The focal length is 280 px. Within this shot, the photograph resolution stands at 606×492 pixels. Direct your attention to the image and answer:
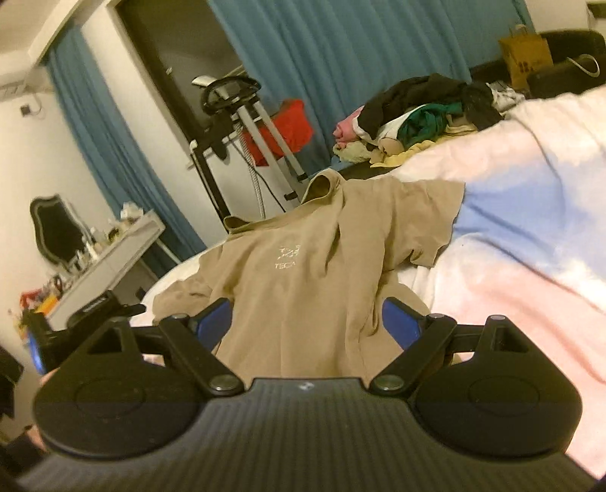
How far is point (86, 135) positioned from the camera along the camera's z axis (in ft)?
4.657

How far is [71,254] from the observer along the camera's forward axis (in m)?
1.231

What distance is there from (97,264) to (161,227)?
22.83 inches

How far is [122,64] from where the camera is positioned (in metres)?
1.313

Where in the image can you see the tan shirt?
[303, 280]

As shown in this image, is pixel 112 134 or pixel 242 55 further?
pixel 112 134

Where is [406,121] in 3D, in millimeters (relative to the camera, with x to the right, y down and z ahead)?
(376, -421, 958)

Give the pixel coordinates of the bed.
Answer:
(530, 235)

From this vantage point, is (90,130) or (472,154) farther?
(90,130)

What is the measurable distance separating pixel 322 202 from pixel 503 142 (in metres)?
0.348

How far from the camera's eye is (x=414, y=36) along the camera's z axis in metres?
1.109

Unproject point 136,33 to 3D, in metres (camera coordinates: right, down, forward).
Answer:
(-1.170, -1.375, 1.297)

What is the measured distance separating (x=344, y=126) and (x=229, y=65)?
0.869m

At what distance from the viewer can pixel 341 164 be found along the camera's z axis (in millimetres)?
1275

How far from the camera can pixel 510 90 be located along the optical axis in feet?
3.078

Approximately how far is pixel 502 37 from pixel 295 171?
4.769ft

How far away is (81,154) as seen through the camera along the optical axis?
150.1cm

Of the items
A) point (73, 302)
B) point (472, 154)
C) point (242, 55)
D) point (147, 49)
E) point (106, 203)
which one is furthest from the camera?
point (106, 203)

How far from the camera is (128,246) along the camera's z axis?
1364mm
